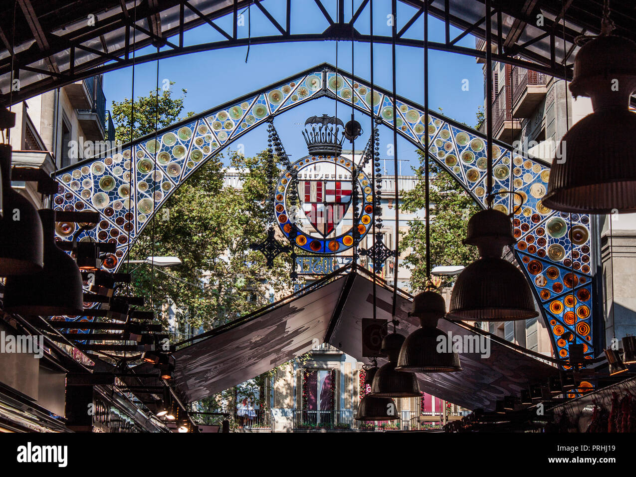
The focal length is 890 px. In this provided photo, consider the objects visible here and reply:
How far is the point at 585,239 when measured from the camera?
12.4m

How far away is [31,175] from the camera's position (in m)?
4.67

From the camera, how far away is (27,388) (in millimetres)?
7796

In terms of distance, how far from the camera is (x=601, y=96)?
3.09 meters

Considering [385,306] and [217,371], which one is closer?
[385,306]

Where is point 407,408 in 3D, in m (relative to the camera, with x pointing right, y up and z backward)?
(3.80, -7.24, -38.01)

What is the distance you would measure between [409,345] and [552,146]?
14.6 m

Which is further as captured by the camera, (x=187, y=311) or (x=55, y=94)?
(x=187, y=311)

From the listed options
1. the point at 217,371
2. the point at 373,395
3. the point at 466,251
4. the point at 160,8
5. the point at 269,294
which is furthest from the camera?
the point at 269,294

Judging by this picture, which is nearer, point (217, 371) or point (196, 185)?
point (217, 371)

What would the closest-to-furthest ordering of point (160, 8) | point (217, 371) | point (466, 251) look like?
1. point (160, 8)
2. point (217, 371)
3. point (466, 251)

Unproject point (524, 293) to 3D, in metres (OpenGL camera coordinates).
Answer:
(1.02, -0.27, -4.43)

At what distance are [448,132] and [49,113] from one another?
318 inches

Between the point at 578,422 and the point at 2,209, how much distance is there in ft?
28.7

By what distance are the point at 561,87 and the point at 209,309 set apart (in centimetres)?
1173

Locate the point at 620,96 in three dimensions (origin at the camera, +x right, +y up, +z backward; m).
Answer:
(1.04, 0.49, -3.07)

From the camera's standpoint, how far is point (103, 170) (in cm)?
1290

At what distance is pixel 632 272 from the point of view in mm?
14752

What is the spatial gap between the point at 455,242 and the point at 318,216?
36.4 feet

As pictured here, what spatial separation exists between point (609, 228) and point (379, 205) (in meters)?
4.00

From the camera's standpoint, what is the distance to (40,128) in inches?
671

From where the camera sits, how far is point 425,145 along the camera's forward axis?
5.47 meters

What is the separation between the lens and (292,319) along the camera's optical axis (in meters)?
13.4
